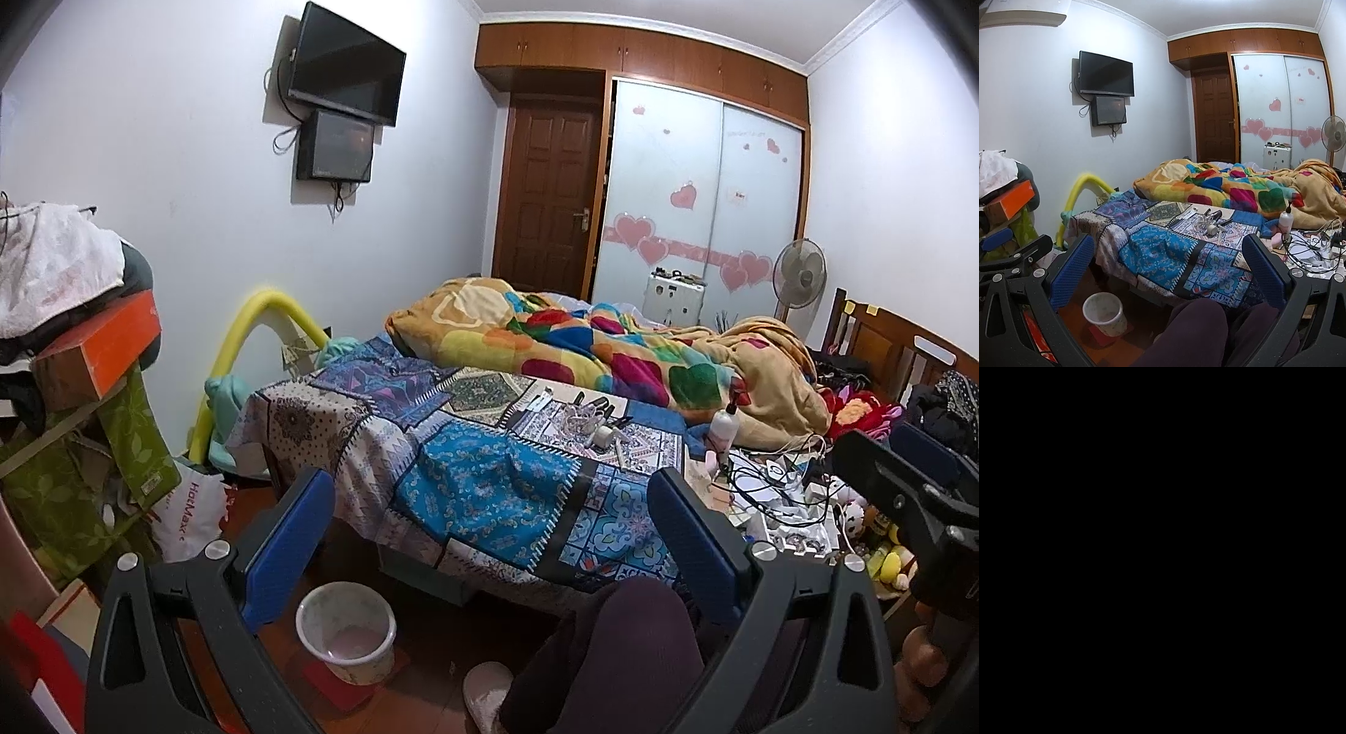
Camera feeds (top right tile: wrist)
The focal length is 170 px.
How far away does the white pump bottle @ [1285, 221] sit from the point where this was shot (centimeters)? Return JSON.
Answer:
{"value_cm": 61.5}
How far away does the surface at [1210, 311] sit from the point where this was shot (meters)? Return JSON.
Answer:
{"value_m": 0.294}
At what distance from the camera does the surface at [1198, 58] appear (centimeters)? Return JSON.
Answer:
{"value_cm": 230.6}
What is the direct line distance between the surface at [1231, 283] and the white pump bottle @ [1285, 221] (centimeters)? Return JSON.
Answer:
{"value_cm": 39.9}
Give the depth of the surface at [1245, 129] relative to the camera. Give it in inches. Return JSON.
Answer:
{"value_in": 86.9}
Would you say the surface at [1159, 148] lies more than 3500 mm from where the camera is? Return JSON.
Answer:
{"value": false}
